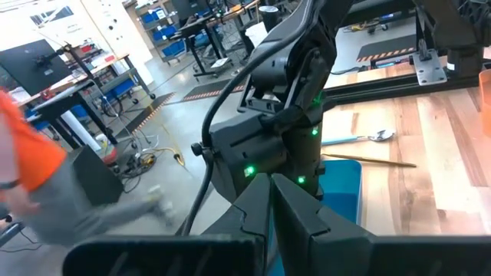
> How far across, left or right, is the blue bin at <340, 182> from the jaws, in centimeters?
Right: 14.1 centimeters
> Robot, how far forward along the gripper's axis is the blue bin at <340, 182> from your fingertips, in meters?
~0.265 meters
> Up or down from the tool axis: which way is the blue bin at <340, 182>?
Down
